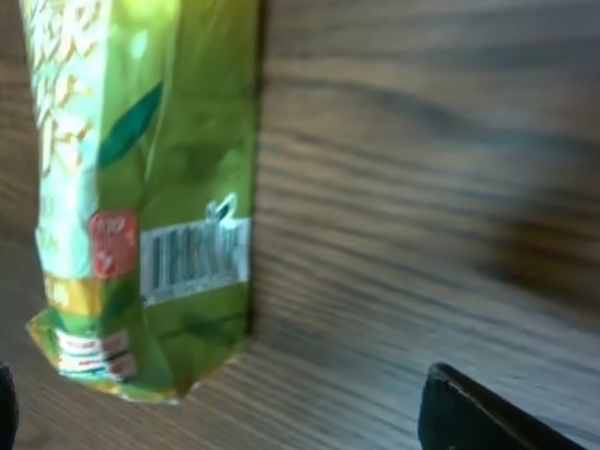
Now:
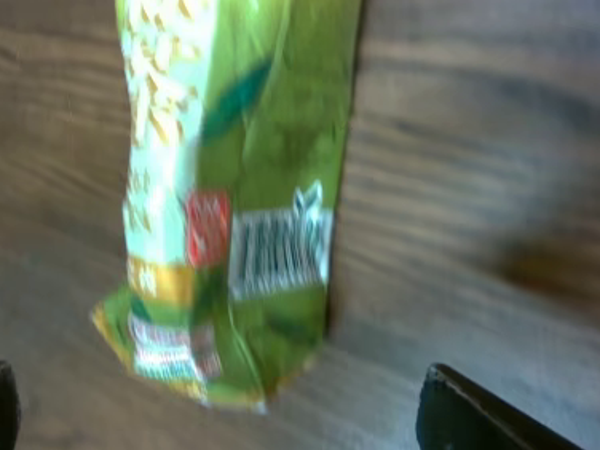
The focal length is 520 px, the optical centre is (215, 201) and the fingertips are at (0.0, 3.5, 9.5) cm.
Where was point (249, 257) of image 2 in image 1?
[163, 267]
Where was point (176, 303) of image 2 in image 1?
[86, 314]
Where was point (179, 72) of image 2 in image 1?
[75, 106]
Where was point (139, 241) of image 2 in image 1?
[51, 259]
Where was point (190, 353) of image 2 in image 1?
[104, 357]
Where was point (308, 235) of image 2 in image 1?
[224, 242]
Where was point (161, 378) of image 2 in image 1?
[84, 380]
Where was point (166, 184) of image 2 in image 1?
[69, 207]
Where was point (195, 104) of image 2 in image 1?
[91, 134]
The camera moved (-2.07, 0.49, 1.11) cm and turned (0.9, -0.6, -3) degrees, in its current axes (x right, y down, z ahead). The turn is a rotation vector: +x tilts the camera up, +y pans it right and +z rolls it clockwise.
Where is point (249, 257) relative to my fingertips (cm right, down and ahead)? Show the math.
Same point in image 1: (163, 267)
Lens distortion: small
With the camera's turn undone = (163, 267) rotated by (-0.9, 0.6, 3) degrees = (165, 273)
Parallax in x = 165 - 249 = -84 px
Pixels from centre = 165 - 215 = -50 px
Depth = (focal length × move right - pixels from centre × move ahead) / parallax = (520 × (-2.07) - (-50) × 1.11) / (-84) = (-1076.4 - (-55.5)) / (-84) = -1020.9 / (-84) = 12.2 cm
Right of the camera = (x - centre x) × depth / focal length = (249 - 215) × 12.2 / 520 = 0.8 cm
Down from the camera = (y - centre y) × depth / focal length = (257 - 201) × 12.2 / 520 = 1.3 cm
Offset = (right, down, depth) - fingertips = (0.8, 1.3, 12.2) - (0.0, 3.5, 9.5) = (0.8, -2.2, 2.7) cm
Would closing now pinch that exact spot? no
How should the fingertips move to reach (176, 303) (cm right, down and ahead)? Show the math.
Same point in image 1: (86, 314)
Lens distortion: small
With the camera's turn undone = (86, 314) rotated by (-0.9, 0.6, 3) degrees = (85, 315)
Parallax in x = 85 - 176 = -91 px
Pixels from centre = 85 - 215 = -130 px
Depth = (focal length × move right - pixels from centre × move ahead) / parallax = (520 × (-2.07) - (-130) × 1.11) / (-91) = (-1076.4 - (-144.3)) / (-91) = -932.1 / (-91) = 10.2 cm
Right of the camera = (x - centre x) × depth / focal length = (176 - 215) × 10.2 / 520 = -0.8 cm
Down from the camera = (y - centre y) × depth / focal length = (303 - 201) × 10.2 / 520 = 2.0 cm
Offset = (right, down, depth) - fingertips = (-0.8, 2.0, 10.2) - (0.0, 3.5, 9.5) = (-0.8, -1.5, 0.7) cm
Would closing now pinch that exact spot? maybe
